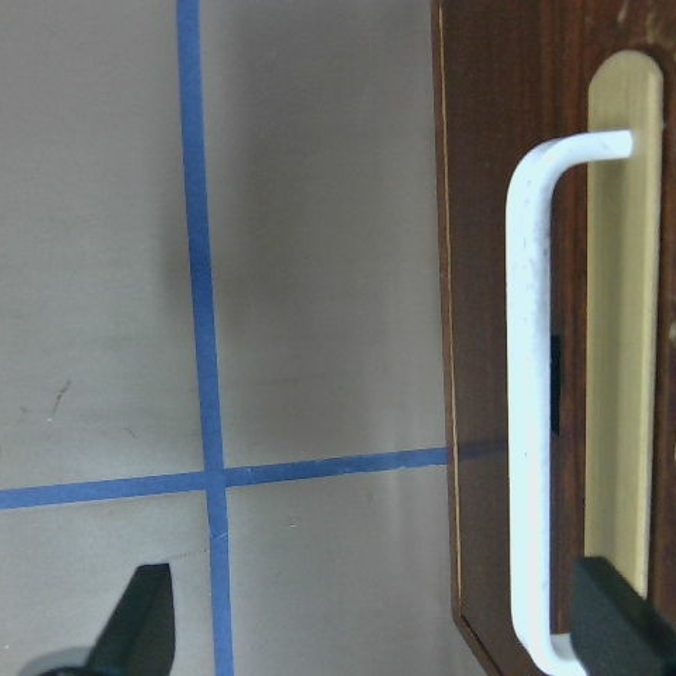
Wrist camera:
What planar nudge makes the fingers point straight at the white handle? Approximately 4.6cm to the right and 9.8cm up.
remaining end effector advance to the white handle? 2.8cm ahead.
